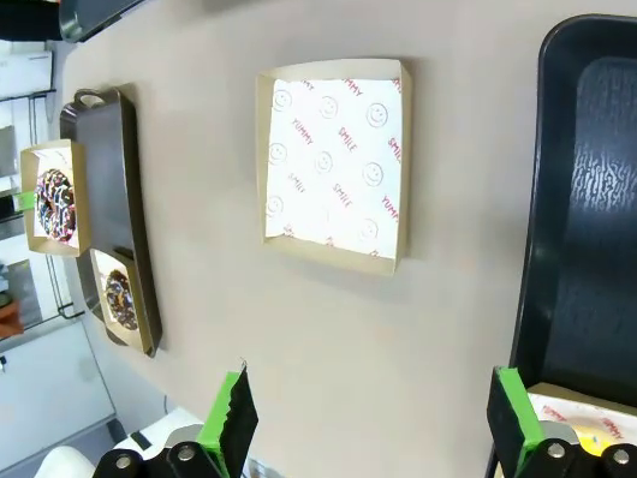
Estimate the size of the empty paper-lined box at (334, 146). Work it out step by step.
Actual span ≈ 15.6 cm
Edges: (334, 60), (334, 264)
Apparent span = 264 − 60 = 204 px
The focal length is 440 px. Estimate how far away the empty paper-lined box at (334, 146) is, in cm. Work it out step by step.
Depth = focal length × actual span / apparent span = 440 × 15.6 / 204 = 33.6 cm
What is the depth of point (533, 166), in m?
0.247
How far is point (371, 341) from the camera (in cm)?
36.0
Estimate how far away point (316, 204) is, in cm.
34.9
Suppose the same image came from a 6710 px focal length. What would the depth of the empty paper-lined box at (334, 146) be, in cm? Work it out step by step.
Depth = focal length × actual span / apparent span = 6710 × 15.6 / 204 = 513.1 cm
